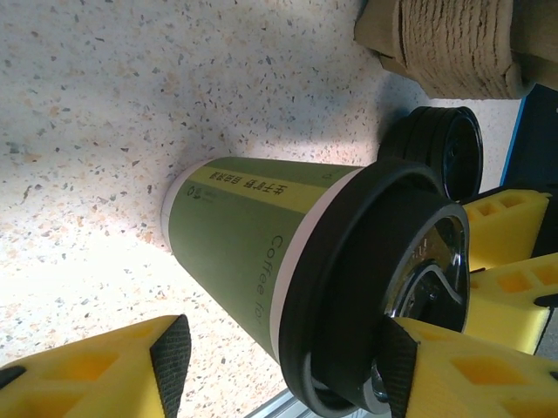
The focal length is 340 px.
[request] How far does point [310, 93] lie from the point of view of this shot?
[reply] 22.0cm.
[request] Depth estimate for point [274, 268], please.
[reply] 9.7cm.
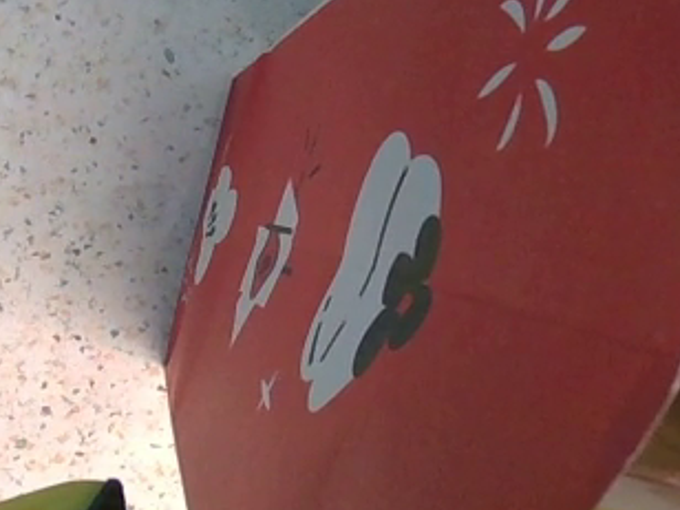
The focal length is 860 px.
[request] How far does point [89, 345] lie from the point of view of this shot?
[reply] 30.5cm.
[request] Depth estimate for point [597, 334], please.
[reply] 6.3cm.
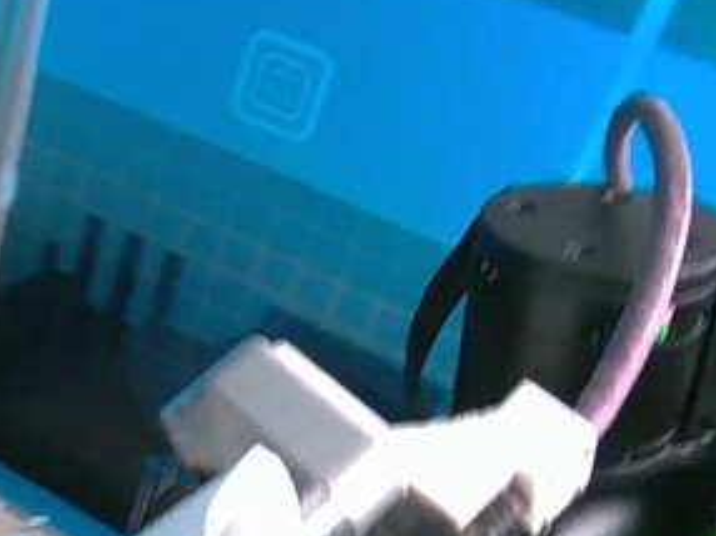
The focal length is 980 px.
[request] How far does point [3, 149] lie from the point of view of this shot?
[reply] 89.3cm.
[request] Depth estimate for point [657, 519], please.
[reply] 26.9cm.
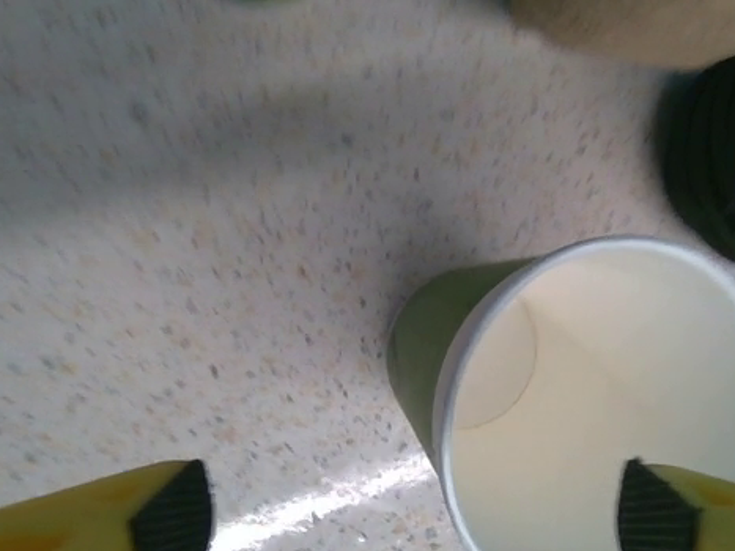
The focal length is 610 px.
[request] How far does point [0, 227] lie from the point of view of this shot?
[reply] 20.8cm.
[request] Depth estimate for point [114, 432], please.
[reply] 21.9cm.
